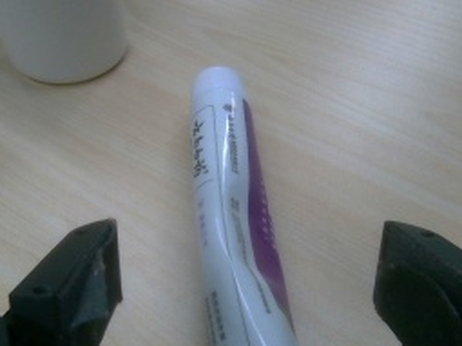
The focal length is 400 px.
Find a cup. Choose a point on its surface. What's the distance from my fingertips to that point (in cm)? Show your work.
Where the fingertips would meet: at (242, 240), depth ≈ 11.2 cm
Cup: at (58, 31), depth ≈ 19.9 cm
Forward = object depth - fingertip depth = 19.9 - 11.2 = 8.7 cm
Right of the fingertips ≈ -8.6 cm
Down from the fingertips ≈ -10.1 cm
Straight-line distance = √(forward² + right² + down²) = √(8.7² + (-8.6)² + (-10.1)²) = 15.9 cm
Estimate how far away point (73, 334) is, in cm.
7.1
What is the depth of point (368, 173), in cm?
18.8
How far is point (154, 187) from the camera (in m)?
0.182
